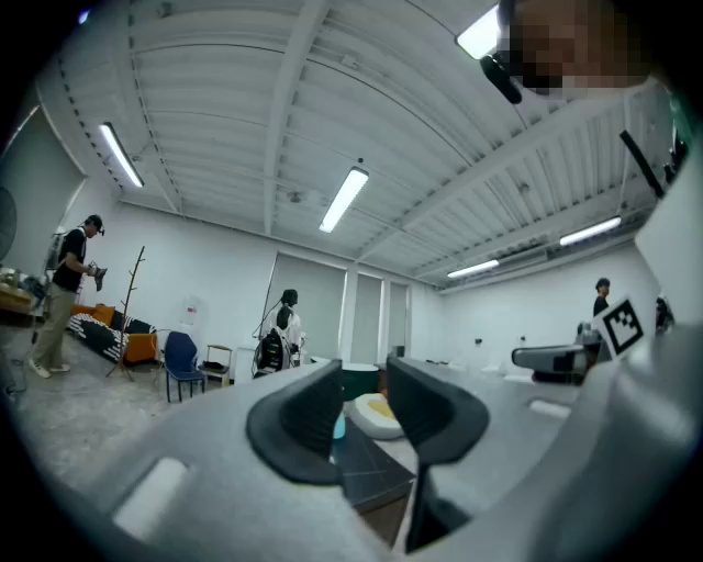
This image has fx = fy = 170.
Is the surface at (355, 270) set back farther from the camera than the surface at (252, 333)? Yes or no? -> Yes
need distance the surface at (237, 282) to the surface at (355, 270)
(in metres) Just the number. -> 2.89
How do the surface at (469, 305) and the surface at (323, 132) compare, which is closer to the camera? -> surface at (323, 132)
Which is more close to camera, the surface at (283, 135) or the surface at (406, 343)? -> surface at (283, 135)
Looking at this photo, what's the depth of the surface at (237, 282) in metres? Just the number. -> 2.98
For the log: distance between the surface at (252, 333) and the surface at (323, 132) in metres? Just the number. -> 3.60
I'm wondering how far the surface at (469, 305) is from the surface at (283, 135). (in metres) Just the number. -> 5.69
